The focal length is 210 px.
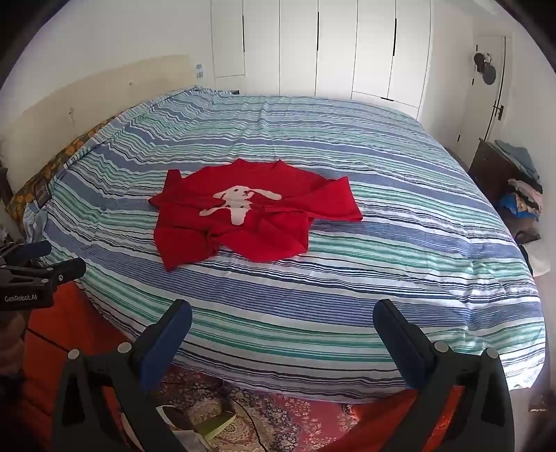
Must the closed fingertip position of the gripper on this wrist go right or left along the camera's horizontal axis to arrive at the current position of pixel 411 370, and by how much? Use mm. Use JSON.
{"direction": "right", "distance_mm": 55}

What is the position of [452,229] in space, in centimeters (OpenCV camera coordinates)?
(45.5, -2.3, 42.2)

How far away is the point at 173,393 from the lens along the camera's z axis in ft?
1.845

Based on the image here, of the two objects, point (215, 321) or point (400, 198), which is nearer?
point (215, 321)

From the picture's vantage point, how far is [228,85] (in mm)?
1912

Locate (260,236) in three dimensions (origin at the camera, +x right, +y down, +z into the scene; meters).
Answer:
(-0.034, -0.004, 0.414)

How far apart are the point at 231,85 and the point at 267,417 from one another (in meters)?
2.743

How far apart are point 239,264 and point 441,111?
106.66 inches

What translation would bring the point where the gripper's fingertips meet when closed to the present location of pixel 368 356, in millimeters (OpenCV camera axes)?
(127, 132, 123)

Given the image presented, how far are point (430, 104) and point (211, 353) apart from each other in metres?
2.743

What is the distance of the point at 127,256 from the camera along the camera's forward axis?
1.269ft

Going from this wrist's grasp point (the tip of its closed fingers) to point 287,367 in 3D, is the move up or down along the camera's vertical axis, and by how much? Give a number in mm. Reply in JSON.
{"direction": "down", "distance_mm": 139}

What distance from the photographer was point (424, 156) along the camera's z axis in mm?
703

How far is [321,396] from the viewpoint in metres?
0.237

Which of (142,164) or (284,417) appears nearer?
(284,417)

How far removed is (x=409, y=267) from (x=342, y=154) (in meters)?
0.461

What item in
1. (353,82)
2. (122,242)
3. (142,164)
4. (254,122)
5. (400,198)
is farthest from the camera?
(353,82)

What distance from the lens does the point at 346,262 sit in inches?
14.70

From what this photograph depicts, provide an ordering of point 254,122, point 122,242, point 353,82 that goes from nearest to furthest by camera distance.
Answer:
point 122,242 → point 254,122 → point 353,82

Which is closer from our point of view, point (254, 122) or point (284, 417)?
point (284, 417)

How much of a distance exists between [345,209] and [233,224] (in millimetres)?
243

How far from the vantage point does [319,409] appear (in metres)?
0.547

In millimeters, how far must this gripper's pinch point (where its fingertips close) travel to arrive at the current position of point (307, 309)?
202

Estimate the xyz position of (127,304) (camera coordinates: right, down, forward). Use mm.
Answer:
(-280, 121, 309)

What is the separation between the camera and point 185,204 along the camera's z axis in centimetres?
49.5

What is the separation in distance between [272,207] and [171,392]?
74.9cm

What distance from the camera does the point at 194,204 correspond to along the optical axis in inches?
19.42
